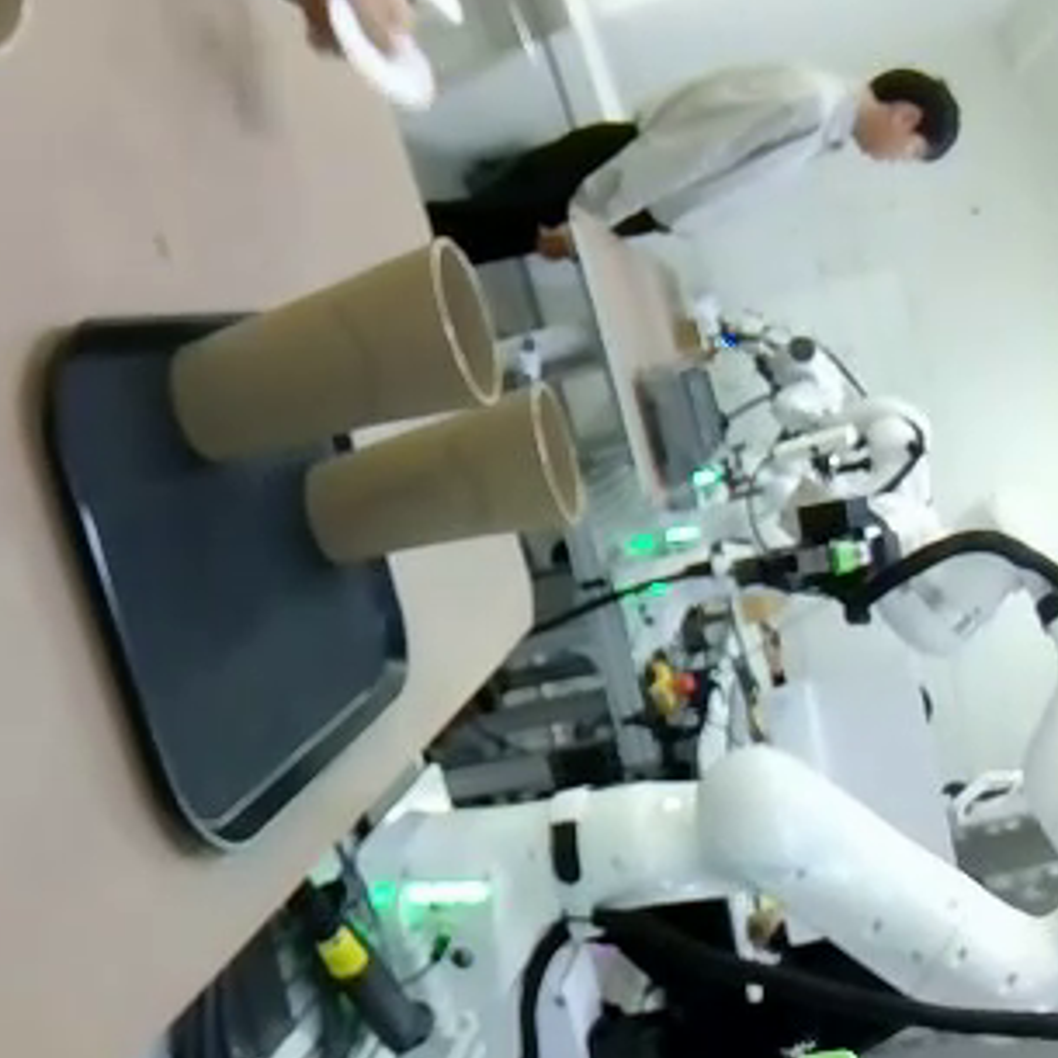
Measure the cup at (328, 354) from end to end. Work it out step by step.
True size: about 17.3 cm
Edges: (170, 392), (487, 316)
Apparent size = sqrt((487 - 170)^2 + (392 - 316)^2) = 326 px
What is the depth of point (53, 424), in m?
0.538
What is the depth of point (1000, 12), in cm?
397.0
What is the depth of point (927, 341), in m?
4.858
